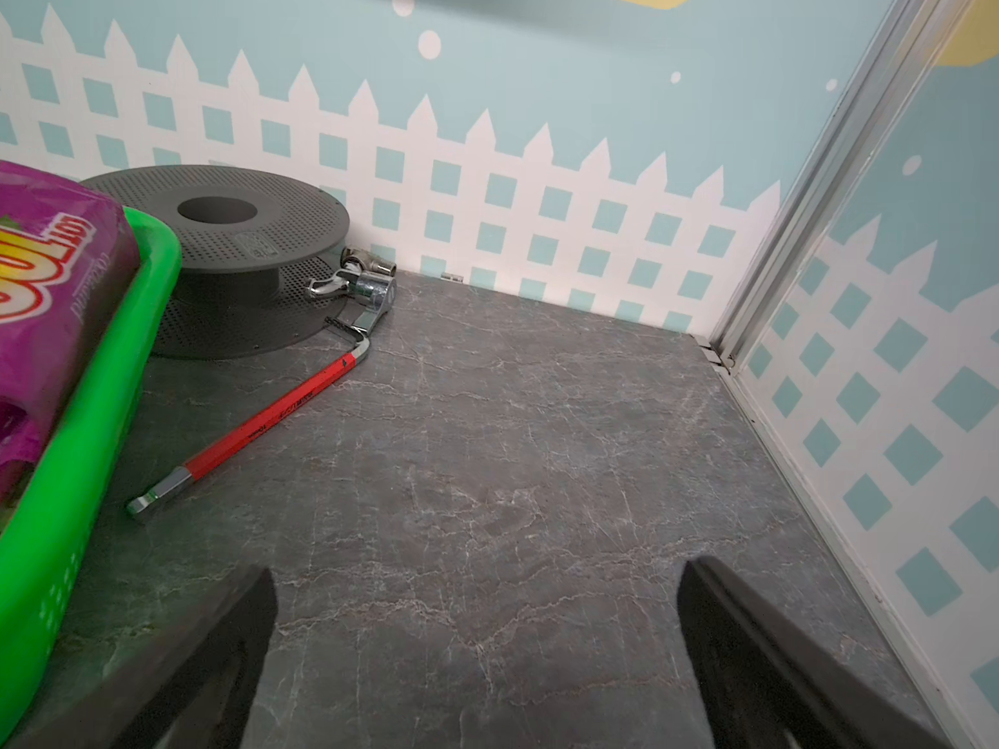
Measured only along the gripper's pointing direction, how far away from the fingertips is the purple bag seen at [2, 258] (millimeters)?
about 80 mm
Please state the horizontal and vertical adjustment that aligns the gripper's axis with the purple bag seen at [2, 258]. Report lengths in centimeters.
16.1 cm to the left, then 4.9 cm up
